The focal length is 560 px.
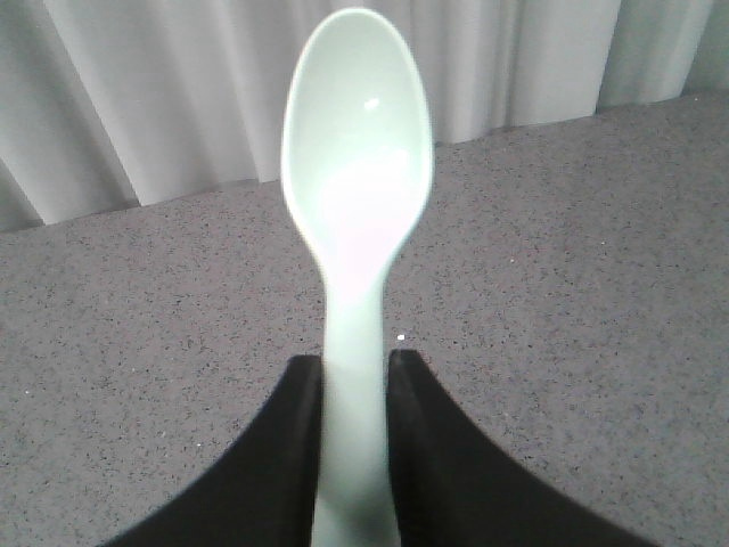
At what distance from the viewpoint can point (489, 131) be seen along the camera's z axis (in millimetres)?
706

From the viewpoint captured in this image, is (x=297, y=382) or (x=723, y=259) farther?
(x=723, y=259)

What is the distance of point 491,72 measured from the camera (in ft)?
2.109

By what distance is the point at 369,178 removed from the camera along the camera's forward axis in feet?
0.497

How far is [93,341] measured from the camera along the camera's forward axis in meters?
0.526

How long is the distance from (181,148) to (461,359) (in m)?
0.404

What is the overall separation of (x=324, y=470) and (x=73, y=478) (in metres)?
0.409

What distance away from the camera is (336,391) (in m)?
0.115

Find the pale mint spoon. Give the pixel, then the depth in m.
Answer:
[357, 215], 0.141 m

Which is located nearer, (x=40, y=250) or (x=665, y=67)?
(x=40, y=250)

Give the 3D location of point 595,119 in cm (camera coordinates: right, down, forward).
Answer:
(29.4, -15.8, 68.4)

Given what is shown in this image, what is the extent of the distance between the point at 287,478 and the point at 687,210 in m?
0.606

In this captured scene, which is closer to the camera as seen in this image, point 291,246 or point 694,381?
point 694,381

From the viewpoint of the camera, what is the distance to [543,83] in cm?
67.8

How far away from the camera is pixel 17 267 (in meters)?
0.605

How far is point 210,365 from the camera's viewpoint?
1.624 feet

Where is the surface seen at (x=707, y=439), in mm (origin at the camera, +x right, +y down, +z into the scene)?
(257, 138, 409)

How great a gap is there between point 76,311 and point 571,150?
1.829ft
